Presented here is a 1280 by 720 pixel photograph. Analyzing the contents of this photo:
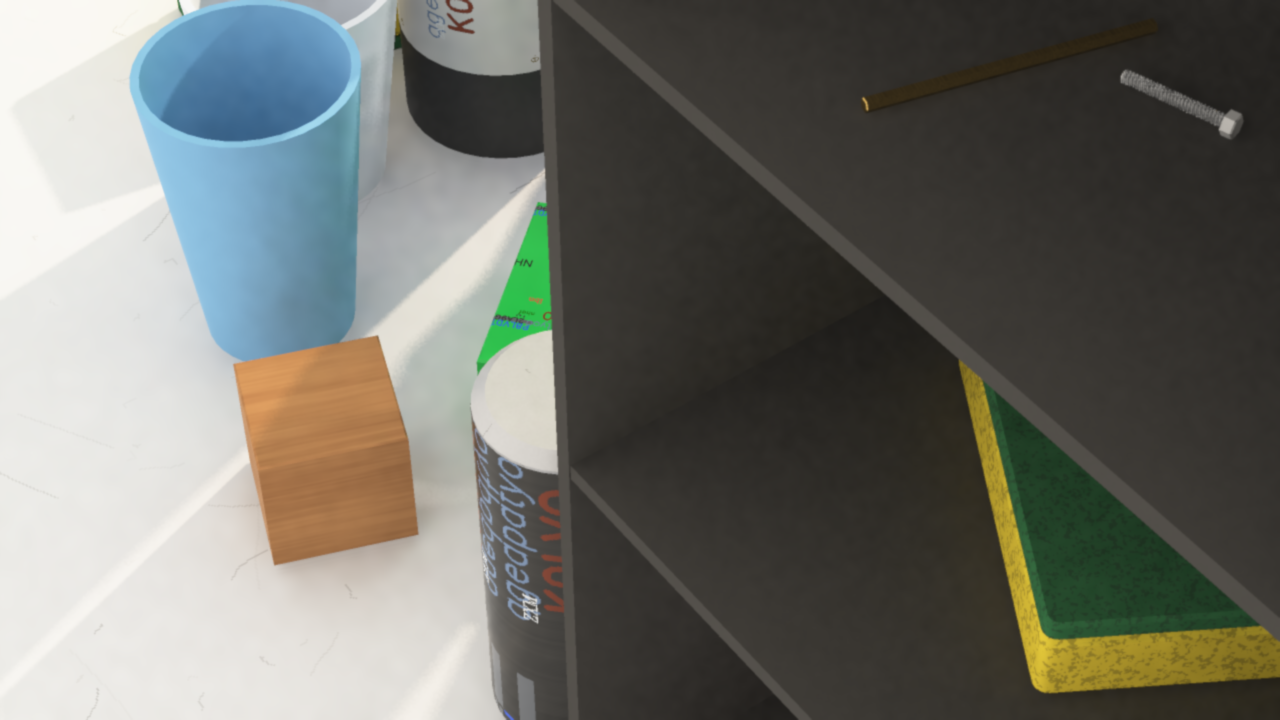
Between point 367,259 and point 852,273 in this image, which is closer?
point 852,273

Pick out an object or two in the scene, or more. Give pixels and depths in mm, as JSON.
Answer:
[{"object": "cup", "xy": [261, 193], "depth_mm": 820}]

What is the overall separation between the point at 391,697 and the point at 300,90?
21.2 centimetres

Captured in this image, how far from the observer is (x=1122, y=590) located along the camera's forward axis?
0.58m

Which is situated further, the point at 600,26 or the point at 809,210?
the point at 600,26

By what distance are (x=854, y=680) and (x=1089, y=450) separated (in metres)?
0.17

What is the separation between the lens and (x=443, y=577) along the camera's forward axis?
0.82 metres

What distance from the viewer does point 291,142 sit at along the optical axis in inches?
31.79

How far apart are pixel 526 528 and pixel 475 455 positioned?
2.4 cm

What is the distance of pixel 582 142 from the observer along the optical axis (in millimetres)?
576

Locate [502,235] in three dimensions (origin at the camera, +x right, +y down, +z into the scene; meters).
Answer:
(-0.049, -0.045, 0.934)

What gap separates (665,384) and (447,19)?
1.004 feet

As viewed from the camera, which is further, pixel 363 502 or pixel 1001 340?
pixel 363 502

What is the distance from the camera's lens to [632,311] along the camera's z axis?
0.62 metres

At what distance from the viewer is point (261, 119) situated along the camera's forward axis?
2.890ft

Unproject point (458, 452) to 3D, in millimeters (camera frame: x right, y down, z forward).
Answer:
(-60, 31, 861)

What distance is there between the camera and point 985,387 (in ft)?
2.08

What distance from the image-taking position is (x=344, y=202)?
2.787 feet
